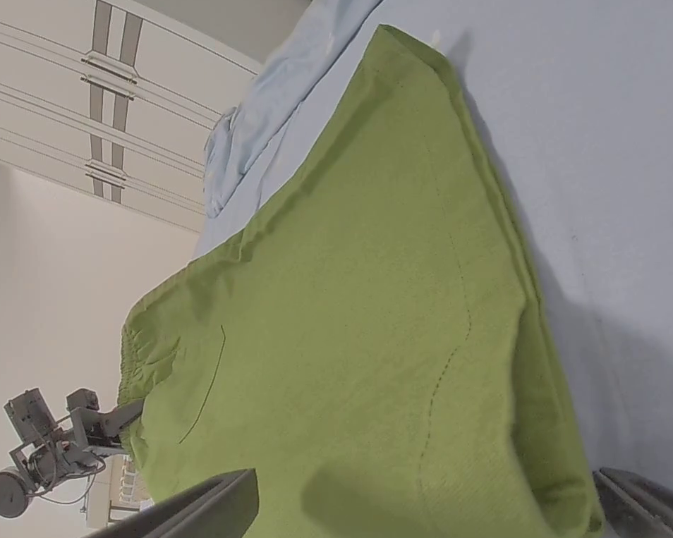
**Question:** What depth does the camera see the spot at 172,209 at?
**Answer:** About 2229 millimeters.

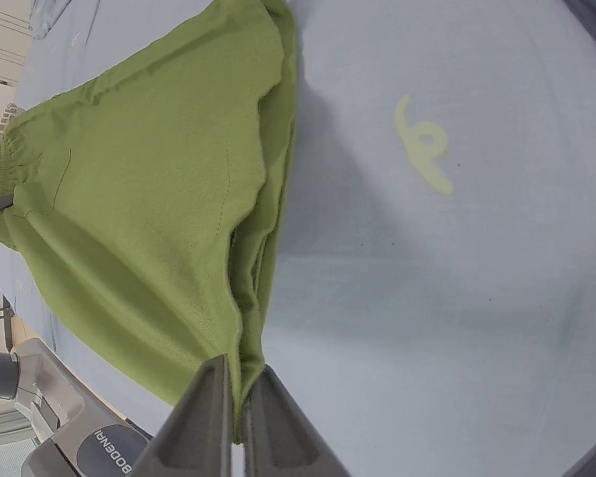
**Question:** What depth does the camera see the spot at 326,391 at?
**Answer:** About 139 millimeters.

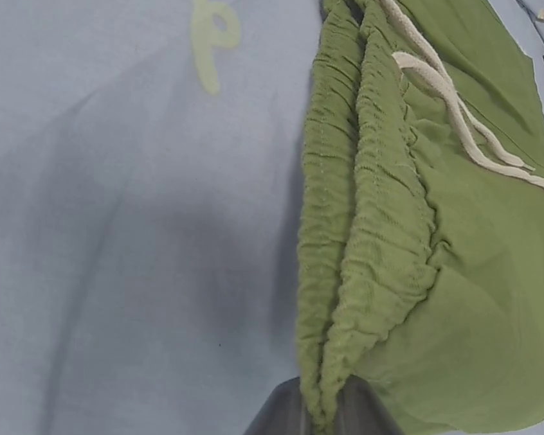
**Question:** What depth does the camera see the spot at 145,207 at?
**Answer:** About 100 millimeters.

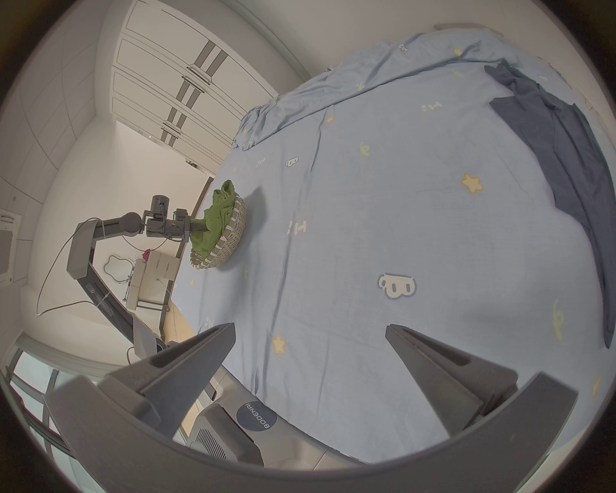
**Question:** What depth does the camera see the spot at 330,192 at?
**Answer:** About 340 millimeters.

